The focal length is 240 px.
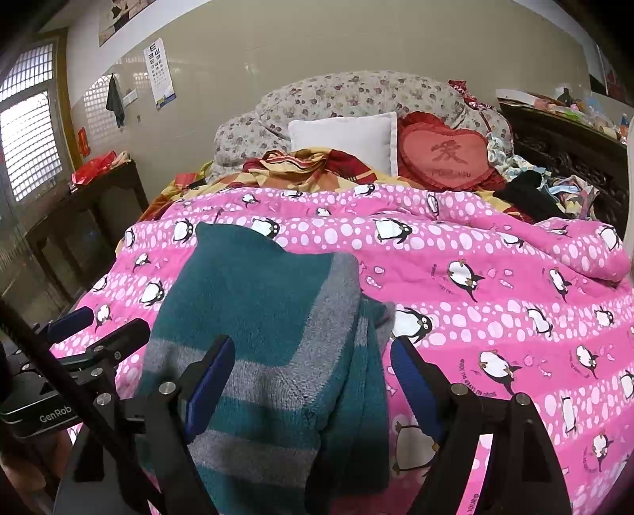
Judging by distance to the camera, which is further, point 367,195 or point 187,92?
point 187,92

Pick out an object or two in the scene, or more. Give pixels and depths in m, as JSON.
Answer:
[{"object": "quilt", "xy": [495, 285], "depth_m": 0.246}]

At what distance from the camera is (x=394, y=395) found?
18.2 centimetres

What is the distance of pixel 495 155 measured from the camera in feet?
1.842

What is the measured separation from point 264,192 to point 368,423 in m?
0.544

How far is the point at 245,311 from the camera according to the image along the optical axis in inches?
7.50

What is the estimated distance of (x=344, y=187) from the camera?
2.075ft

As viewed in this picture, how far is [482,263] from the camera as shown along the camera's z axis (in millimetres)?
262

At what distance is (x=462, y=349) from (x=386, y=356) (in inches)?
3.29

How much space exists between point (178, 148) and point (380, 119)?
1.264m

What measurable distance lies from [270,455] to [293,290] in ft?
0.426

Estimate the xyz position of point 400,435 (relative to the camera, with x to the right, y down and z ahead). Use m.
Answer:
(0.071, 0.131, 0.155)

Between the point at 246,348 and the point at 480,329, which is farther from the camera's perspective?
the point at 480,329

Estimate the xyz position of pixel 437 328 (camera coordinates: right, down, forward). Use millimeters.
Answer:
(135, 60, 233)

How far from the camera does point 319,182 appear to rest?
70.2 centimetres

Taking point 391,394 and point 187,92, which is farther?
point 187,92

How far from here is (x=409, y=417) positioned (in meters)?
0.165

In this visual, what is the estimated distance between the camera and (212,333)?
177mm
